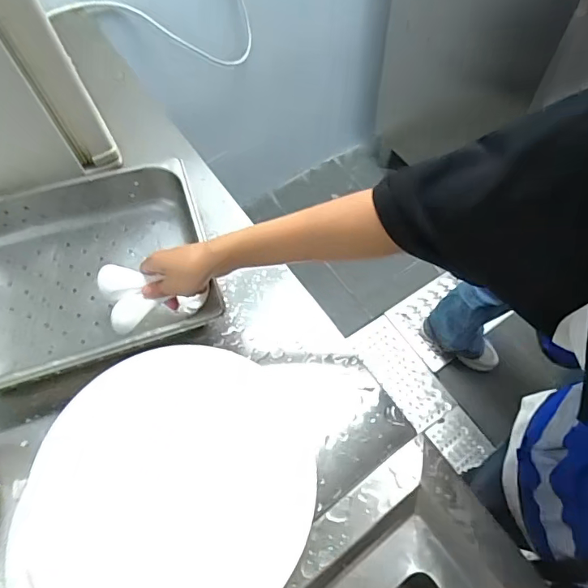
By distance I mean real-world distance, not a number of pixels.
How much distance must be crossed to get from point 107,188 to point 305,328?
82.1cm

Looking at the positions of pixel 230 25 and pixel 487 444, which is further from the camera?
pixel 487 444

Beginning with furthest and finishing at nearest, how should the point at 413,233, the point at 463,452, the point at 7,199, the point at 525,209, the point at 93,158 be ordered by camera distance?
1. the point at 463,452
2. the point at 93,158
3. the point at 7,199
4. the point at 413,233
5. the point at 525,209

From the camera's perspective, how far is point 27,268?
64.3cm

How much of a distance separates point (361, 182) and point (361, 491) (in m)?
1.360

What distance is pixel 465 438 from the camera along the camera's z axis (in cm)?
128.2

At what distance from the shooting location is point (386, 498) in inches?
19.85

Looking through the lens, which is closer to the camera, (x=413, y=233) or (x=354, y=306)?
(x=413, y=233)

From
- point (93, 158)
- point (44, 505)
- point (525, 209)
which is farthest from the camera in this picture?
point (93, 158)

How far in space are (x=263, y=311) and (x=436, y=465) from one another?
0.872 m

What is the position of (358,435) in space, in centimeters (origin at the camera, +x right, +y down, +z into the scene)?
(7.8, 16.6, 54.3)

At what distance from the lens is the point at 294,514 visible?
0.501 m

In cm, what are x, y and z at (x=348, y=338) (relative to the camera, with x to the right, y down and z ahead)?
(17.4, 13.6, 142.0)

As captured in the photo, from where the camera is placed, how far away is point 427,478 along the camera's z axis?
1.678 ft

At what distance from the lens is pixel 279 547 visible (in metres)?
0.479

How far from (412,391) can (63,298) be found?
1.016m

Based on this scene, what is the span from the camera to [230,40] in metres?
1.181

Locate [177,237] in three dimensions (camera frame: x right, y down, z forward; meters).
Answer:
(-0.162, -0.082, 0.680)

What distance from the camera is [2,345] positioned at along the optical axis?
60.2 cm

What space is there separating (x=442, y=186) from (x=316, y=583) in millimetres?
409

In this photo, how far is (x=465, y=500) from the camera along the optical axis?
0.498m

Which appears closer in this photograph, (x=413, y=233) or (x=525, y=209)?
(x=525, y=209)

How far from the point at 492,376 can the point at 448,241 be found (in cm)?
114.8
